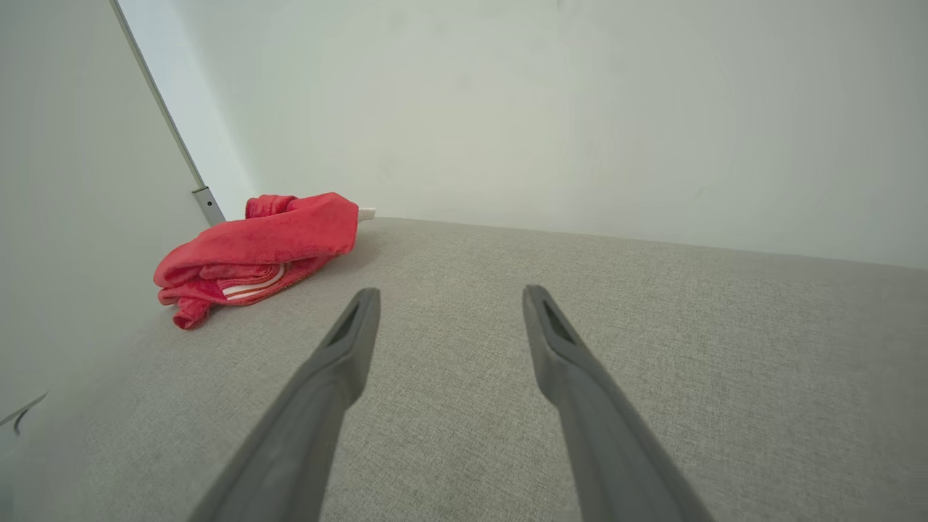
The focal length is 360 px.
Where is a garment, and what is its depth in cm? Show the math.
Position in the image: (260, 250)
Edges: (242, 220), (283, 289)
Size in the image = sqrt((283 - 242)^2 + (289 - 220)^2) = 80 px
Actual size ≈ 8.1 cm
Depth = focal length * actual size / size in the image = 360 * 8.1 / 80 = 36.5 cm
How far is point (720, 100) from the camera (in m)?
0.413
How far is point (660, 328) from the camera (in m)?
0.233
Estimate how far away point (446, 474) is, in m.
0.181
